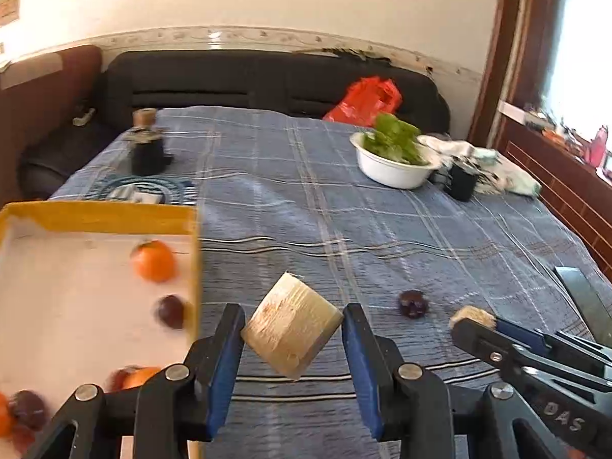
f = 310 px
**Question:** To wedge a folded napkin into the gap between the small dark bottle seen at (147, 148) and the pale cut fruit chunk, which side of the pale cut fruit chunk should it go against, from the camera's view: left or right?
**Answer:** left

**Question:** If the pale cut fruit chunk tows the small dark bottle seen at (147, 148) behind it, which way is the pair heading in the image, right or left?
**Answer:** right

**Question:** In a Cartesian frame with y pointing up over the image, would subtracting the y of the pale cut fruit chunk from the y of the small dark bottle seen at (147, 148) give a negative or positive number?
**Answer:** positive

